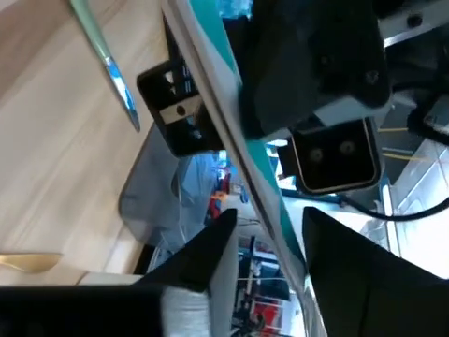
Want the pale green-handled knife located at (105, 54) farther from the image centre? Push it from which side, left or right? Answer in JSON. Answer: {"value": "right"}
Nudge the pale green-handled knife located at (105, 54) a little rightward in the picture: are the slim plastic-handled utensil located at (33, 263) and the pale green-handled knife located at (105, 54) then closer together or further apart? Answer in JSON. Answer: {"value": "further apart"}
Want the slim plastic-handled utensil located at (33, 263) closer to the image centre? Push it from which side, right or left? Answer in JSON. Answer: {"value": "left"}
